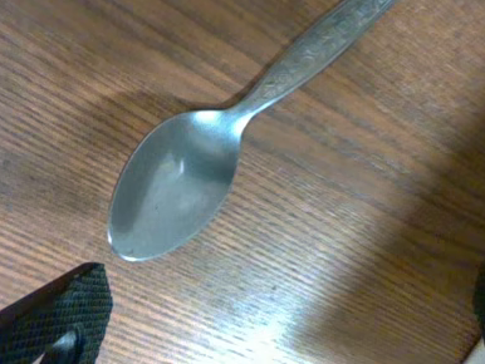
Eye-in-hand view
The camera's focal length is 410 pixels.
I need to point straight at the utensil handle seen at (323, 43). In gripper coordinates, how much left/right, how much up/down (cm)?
Right 0.9 centimetres and up 4.4 centimetres

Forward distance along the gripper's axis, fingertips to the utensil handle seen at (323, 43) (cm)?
5.2 centimetres

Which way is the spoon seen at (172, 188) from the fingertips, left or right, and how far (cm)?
Left 3.4 centimetres

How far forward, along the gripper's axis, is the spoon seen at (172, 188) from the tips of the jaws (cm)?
2.6 centimetres

